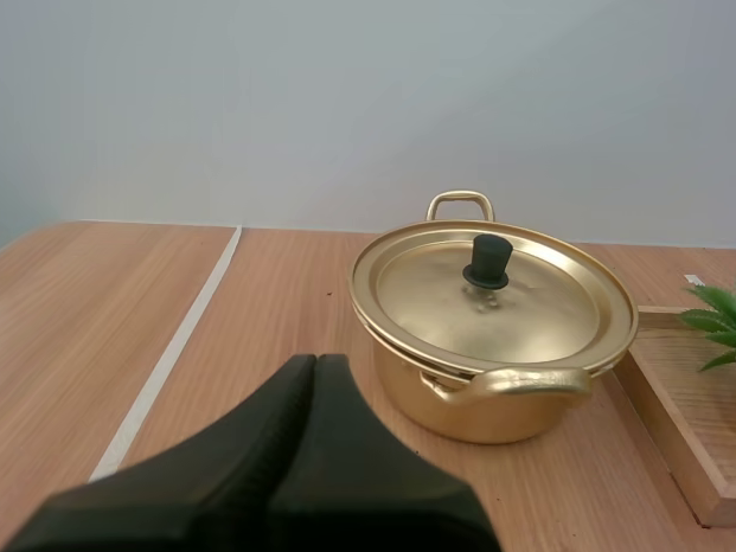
> Compute the depth of the spot at pixel 318,116 in camera coordinates. Measure in cm.
43.9 cm, roughly.
> Which lies at a shorter distance from the camera: the spot at pixel 4,237 or the spot at pixel 408,92?
Closer: the spot at pixel 408,92
> Judging from the image, how far is the spot at pixel 4,237 from the spot at pixel 371,36, in cm?
About 46.5 cm, straight-line.
> How much distance separates the camera from the spot at pixel 371,36, in cm?
39.9 cm or so.
